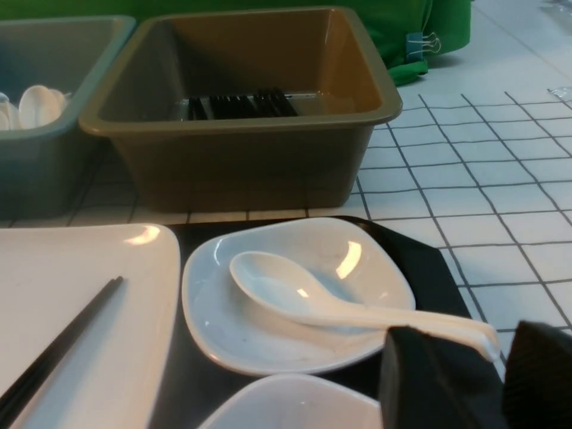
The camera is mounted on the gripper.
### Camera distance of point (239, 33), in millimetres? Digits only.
602

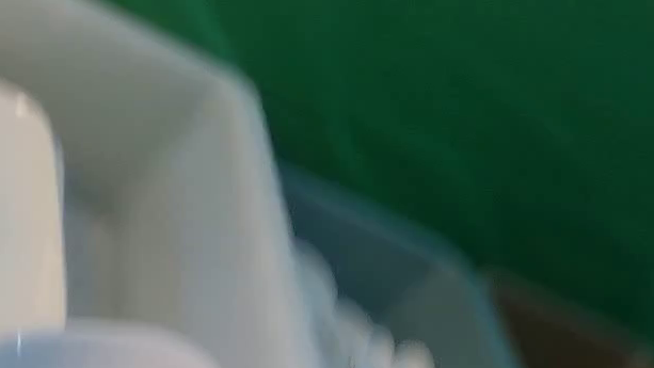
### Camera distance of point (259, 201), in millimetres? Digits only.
511

